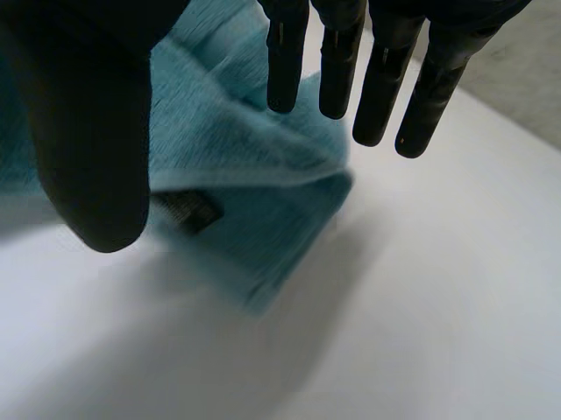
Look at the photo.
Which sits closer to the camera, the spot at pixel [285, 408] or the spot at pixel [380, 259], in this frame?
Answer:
The spot at pixel [285, 408].
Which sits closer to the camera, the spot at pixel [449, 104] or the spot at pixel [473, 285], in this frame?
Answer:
The spot at pixel [473, 285].
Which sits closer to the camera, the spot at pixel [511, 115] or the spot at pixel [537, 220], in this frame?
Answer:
The spot at pixel [537, 220].
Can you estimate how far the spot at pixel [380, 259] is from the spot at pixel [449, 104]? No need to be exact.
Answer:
34 centimetres.
